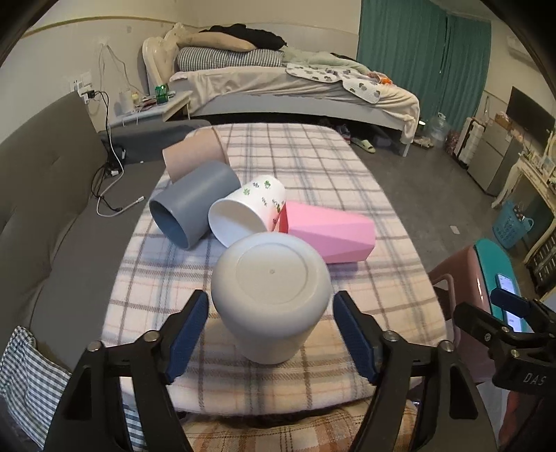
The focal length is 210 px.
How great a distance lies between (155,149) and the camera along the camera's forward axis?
0.758 metres

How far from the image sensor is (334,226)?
0.199 meters

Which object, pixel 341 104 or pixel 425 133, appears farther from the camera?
pixel 425 133

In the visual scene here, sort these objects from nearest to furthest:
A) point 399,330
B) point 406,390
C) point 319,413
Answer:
1. point 406,390
2. point 319,413
3. point 399,330

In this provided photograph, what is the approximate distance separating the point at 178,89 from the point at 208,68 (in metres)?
0.275

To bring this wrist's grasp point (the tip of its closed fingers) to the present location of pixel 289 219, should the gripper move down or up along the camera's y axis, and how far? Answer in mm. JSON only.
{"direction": "up", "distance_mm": 51}

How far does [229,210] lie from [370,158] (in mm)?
1619

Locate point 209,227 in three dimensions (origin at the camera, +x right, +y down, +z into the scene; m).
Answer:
(-0.070, -0.012, 0.239)

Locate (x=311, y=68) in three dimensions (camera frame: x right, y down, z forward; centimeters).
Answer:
(32.8, -133.4, 127.4)

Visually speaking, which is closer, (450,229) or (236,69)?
(450,229)

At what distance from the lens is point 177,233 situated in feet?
0.817

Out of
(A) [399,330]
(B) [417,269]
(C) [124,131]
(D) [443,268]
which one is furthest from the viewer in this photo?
(C) [124,131]

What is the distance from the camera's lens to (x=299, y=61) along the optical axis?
55.80 inches

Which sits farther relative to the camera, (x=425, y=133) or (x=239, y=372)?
(x=425, y=133)

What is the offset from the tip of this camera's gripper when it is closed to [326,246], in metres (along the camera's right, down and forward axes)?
(0.054, -0.027, 0.068)

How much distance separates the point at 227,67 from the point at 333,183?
145.6 centimetres

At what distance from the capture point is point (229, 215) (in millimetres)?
215

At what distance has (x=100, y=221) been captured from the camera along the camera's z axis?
1.784 feet

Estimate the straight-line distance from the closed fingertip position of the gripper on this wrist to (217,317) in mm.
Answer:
91

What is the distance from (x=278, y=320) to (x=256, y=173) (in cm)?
29.9

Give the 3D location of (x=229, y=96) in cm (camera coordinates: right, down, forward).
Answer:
(-28.1, -98.3, 123.5)

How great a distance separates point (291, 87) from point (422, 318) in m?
1.536

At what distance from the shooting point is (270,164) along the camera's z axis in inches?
14.68

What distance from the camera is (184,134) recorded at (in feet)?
2.394

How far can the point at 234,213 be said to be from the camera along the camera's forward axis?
21.0 centimetres

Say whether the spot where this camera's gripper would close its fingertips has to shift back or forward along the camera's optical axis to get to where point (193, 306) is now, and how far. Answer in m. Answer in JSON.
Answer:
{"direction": "back", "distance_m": 0.039}

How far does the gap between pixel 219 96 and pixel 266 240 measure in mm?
1526
